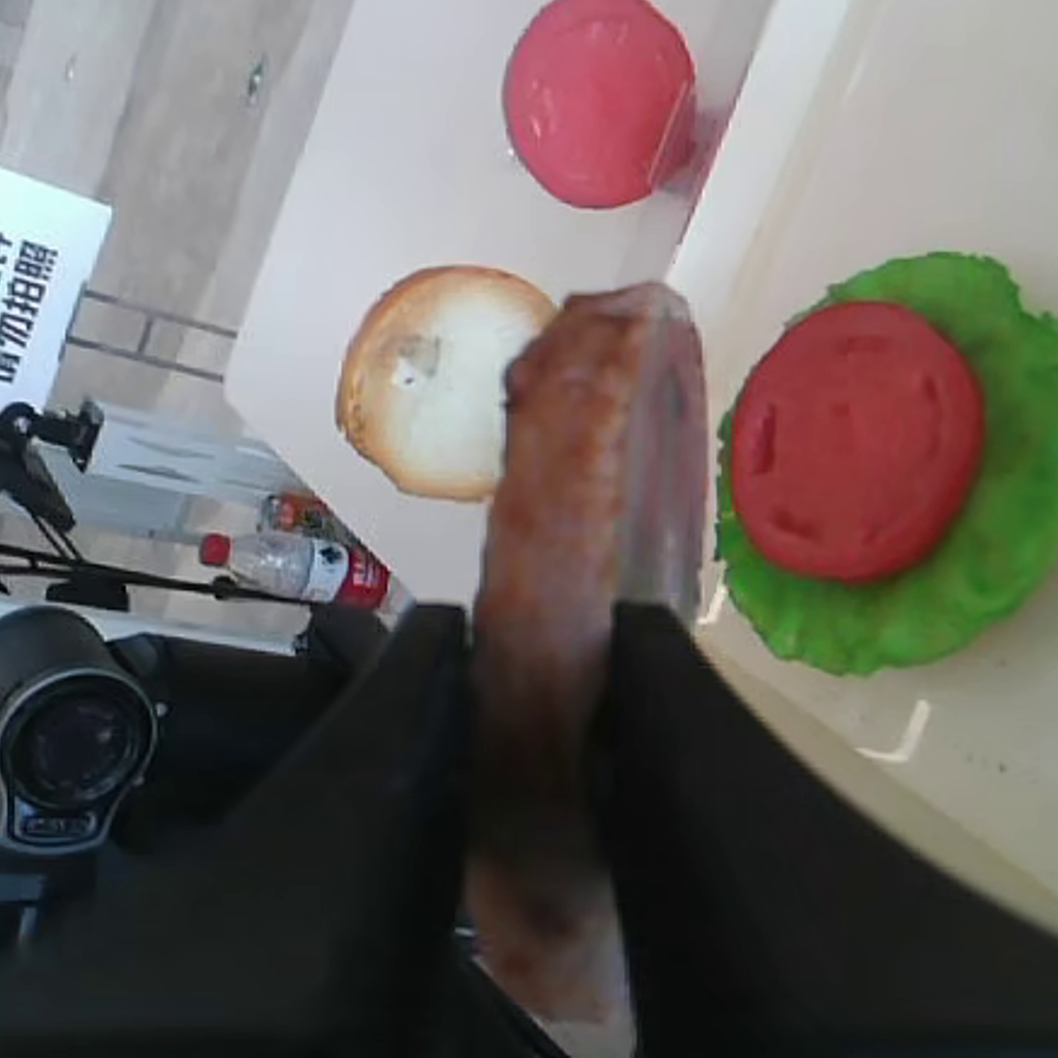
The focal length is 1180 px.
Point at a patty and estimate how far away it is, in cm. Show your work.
Pixel: (579, 480)
Edges: (528, 1007), (630, 286)
Size in the image = √((630 - 528)² + (1007 - 286)²) = 728 px
Physical size ≈ 7.5 cm
Distance = focal length × physical size / size in the image = 1180 × 7.5 / 728 = 12.2 cm
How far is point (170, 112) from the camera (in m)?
4.490
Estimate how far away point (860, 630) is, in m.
0.317
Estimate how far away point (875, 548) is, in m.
0.312
